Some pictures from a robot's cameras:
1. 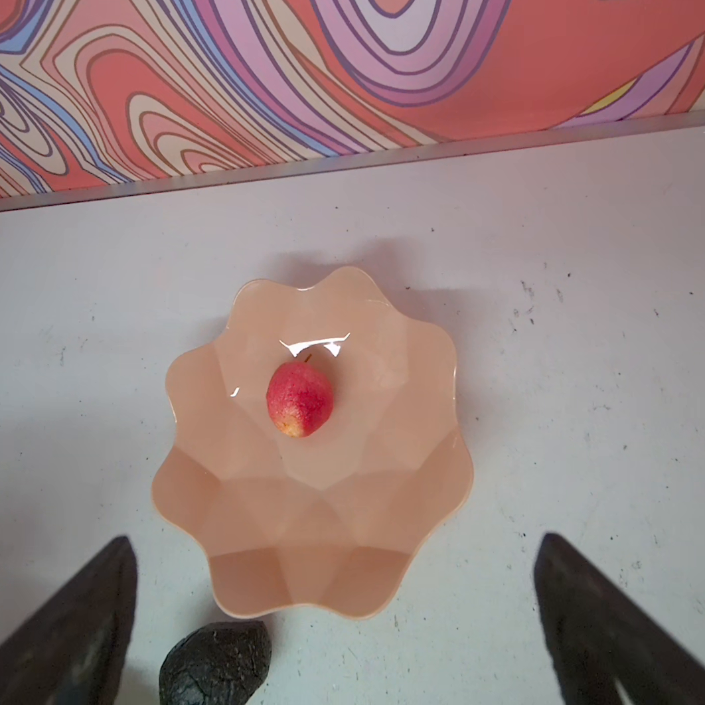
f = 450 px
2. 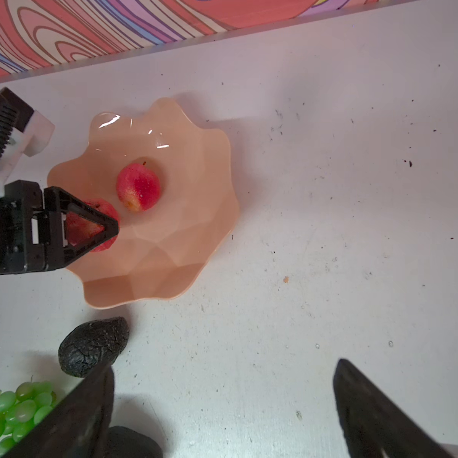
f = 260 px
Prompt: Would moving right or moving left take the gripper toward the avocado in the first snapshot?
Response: Left.

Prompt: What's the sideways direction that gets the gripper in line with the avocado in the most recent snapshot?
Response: Left.

